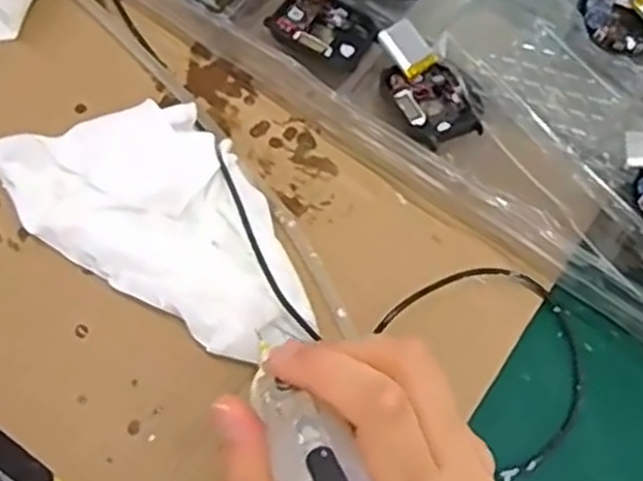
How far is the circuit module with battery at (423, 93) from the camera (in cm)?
37.2
